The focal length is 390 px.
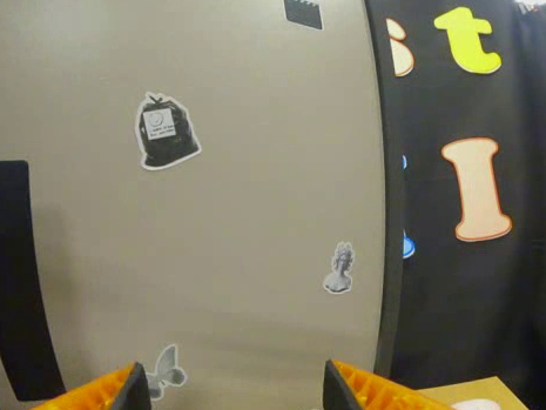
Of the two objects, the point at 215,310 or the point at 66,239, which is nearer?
the point at 66,239

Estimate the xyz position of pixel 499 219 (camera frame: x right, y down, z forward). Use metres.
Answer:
(0.572, 0.042, 0.819)

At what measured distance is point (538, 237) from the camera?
802mm

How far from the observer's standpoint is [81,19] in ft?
0.55

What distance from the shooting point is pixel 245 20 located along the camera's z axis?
242mm

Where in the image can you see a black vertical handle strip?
(15, 277)

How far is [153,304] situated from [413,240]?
724mm

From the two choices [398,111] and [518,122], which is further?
[518,122]

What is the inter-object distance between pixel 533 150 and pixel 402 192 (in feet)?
2.56

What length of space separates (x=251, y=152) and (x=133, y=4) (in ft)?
0.45

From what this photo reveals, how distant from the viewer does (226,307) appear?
247 millimetres

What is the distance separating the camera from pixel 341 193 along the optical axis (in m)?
0.30

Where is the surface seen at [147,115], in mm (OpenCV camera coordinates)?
(-72, -59, 202)

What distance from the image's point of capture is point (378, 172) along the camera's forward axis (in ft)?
1.10

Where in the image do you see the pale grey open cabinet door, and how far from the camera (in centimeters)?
[172,177], 21.6 centimeters

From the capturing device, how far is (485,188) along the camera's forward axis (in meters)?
0.83

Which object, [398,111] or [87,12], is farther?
[398,111]

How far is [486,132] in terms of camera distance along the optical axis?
2.818 ft

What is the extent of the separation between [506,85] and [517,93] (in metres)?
0.04
